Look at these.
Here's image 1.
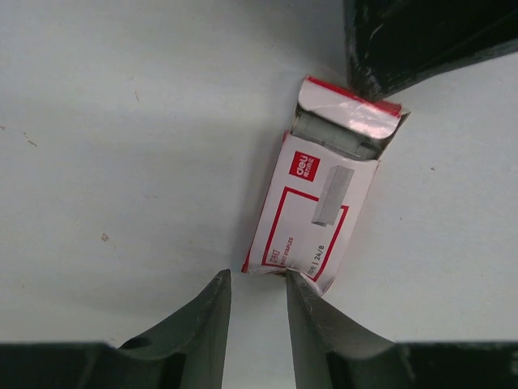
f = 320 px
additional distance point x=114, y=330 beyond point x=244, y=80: 5.4 cm.
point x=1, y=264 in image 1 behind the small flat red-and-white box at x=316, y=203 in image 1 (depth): 4.6 cm.
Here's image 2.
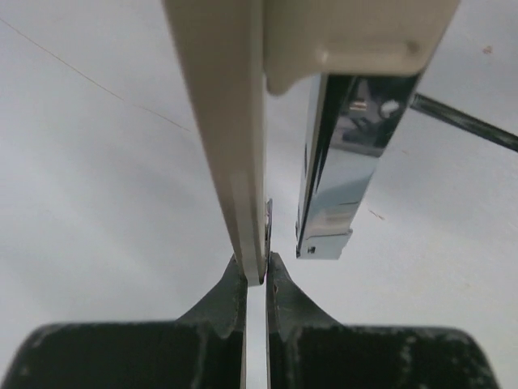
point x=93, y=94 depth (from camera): 22.4 cm.
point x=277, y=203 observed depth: 20.9 cm.
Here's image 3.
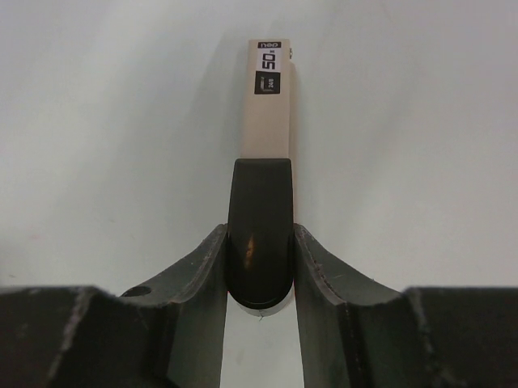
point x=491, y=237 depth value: 19.8 cm.
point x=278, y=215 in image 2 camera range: 21.0 cm.
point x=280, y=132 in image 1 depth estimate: 13.1 cm.
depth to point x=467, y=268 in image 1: 13.9 cm.
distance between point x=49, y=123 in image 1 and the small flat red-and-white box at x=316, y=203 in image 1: 12.5 cm.
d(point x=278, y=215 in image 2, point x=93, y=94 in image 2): 15.7 cm.
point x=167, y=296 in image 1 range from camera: 16.7 cm.
